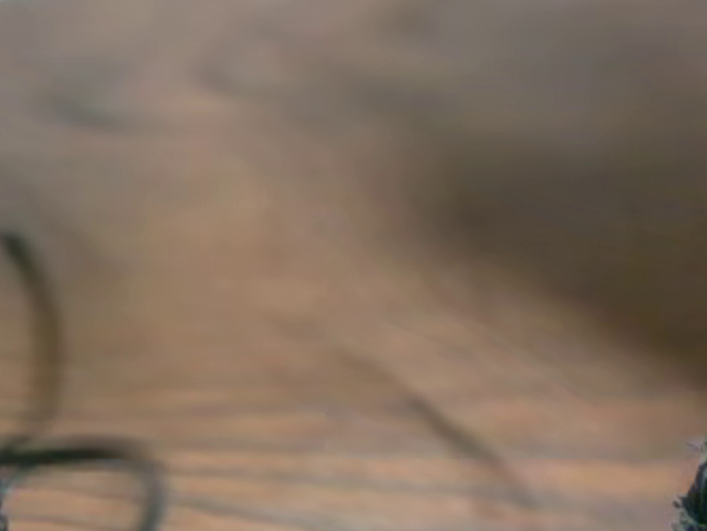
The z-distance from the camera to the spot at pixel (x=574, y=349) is 292 mm.
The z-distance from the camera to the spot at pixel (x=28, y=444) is 329 mm.
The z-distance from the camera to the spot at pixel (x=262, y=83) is 371 mm.
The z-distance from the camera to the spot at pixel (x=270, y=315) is 326 mm.
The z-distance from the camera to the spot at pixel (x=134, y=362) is 332 mm.
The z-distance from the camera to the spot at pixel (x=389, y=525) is 283 mm.
